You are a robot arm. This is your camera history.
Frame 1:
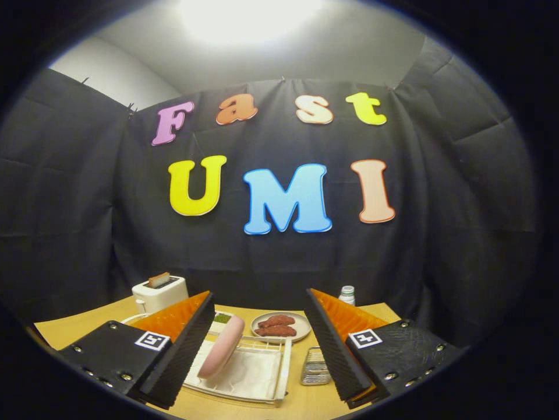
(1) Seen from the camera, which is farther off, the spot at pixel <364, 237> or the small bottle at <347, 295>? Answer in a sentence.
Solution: Between the small bottle at <347, 295> and the spot at pixel <364, 237>, the one that lies farther from the camera is the spot at pixel <364, 237>.
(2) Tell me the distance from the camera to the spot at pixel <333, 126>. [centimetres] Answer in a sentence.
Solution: The range from the camera to the spot at pixel <333, 126> is 79.9 cm.
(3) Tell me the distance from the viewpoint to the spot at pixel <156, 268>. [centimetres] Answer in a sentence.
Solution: Relative to the camera, the spot at pixel <156, 268> sits at a depth of 75.5 cm.
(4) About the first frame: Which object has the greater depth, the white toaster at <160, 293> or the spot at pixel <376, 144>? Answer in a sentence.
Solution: Of the white toaster at <160, 293> and the spot at pixel <376, 144>, the camera is farther from the spot at pixel <376, 144>.
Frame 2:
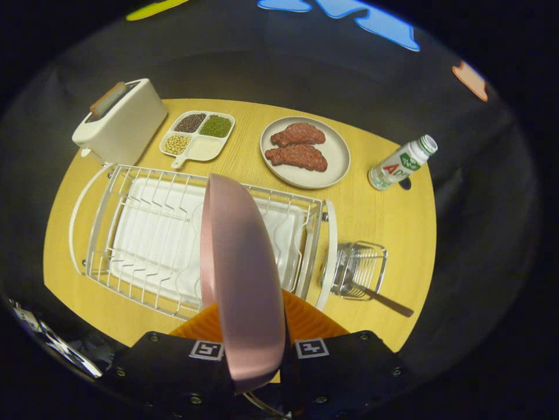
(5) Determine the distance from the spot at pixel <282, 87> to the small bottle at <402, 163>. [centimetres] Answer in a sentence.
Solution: The segment joining the spot at pixel <282, 87> and the small bottle at <402, 163> has a length of 36.3 cm.
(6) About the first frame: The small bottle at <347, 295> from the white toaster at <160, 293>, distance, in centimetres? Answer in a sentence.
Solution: Going straight from the small bottle at <347, 295> to the white toaster at <160, 293> covers 56.8 cm.
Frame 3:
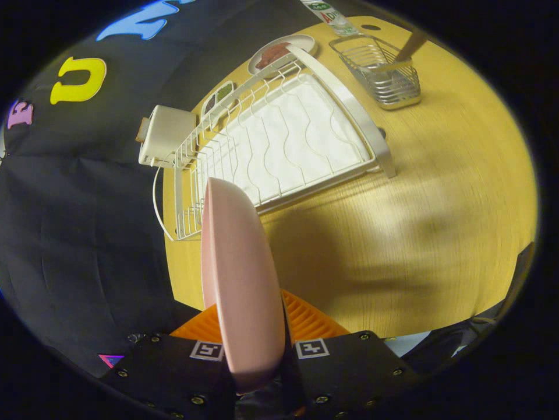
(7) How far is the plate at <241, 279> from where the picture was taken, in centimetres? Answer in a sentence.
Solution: The z-distance from the camera to the plate at <241, 279> is 7.2 cm.
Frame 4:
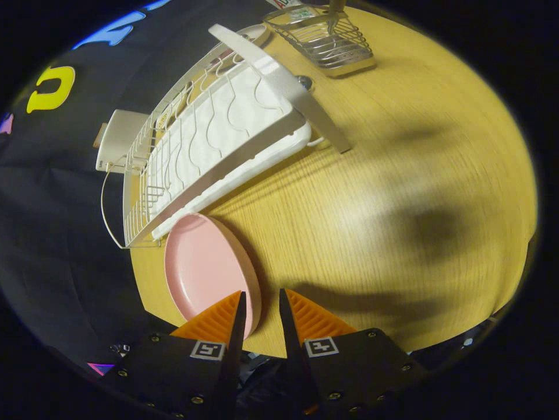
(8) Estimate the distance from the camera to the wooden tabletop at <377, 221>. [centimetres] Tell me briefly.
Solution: The depth of the wooden tabletop at <377, 221> is 12.6 cm.
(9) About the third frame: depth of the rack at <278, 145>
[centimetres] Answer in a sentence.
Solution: The distance between the lens and the rack at <278, 145> is 30.2 cm.
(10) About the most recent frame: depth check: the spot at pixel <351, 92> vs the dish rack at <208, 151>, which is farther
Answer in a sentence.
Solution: Depth comparison of the spot at pixel <351, 92> and the dish rack at <208, 151>: the farther is the dish rack at <208, 151>.
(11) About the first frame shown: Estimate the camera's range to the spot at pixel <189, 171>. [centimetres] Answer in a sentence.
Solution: The spot at pixel <189, 171> lies at roughly 81.6 cm from the camera.
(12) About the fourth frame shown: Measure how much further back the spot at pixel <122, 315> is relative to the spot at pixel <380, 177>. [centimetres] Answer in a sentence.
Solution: The camera's distance to the spot at pixel <122, 315> is greater than its distance to the spot at pixel <380, 177> by 43.1 cm.
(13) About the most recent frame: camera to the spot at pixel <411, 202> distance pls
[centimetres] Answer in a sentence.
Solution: The distance between the lens and the spot at pixel <411, 202> is 11.2 cm.
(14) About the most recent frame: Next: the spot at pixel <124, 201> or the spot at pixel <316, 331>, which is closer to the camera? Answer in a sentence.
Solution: Comparing the spot at pixel <124, 201> with the spot at pixel <316, 331>, the nearer to the camera is the spot at pixel <316, 331>.
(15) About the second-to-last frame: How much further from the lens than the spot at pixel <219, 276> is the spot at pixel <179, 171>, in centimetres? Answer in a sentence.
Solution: Subtracting the depth of the spot at pixel <219, 276> from that of the spot at pixel <179, 171> gives 33.3 cm.
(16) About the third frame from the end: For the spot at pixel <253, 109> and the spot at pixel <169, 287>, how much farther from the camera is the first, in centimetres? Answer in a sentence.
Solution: Measured from the camera, the spot at pixel <253, 109> sits behind the spot at pixel <169, 287> by 17.6 cm.
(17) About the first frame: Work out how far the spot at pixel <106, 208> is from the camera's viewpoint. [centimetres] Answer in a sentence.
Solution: Relative to the camera, the spot at pixel <106, 208> sits at a depth of 76.4 cm.
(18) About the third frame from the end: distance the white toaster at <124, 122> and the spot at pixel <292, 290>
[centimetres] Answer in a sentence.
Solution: The straight-line distance between the white toaster at <124, 122> and the spot at pixel <292, 290> is 50.1 cm.
